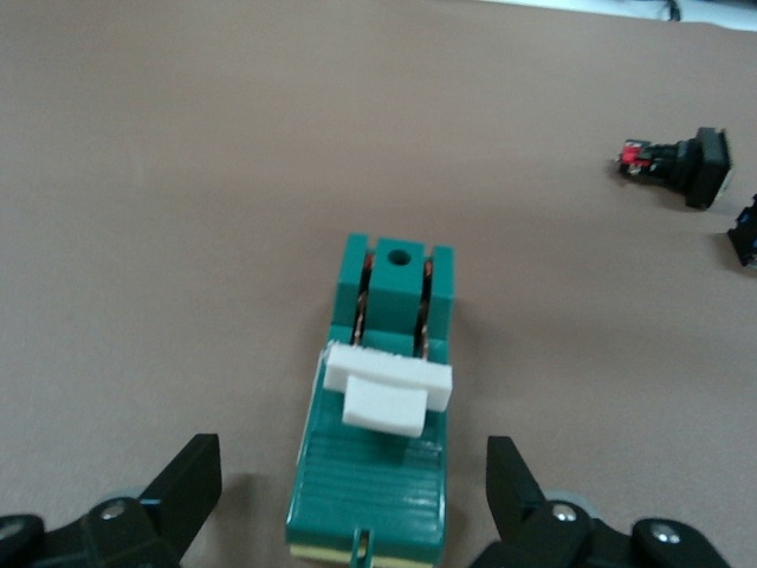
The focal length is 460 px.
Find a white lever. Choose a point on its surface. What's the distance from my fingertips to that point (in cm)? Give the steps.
Where the fingertips would meet: at (353, 462), depth ≈ 16.4 cm
White lever: at (388, 389), depth ≈ 13.2 cm
Ahead = object depth - fingertip depth = 13.2 - 16.4 = -3.2 cm
Right of the fingertips ≈ 1.2 cm
Down from the fingertips ≈ -3.3 cm
Distance = √(ahead² + right² + down²) = √((-3.2)² + 1.2² + (-3.3)²) = 4.8 cm
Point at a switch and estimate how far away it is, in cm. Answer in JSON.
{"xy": [379, 475], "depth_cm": 12.9}
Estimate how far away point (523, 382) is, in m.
0.194
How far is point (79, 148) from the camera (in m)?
0.278
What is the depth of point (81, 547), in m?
0.099
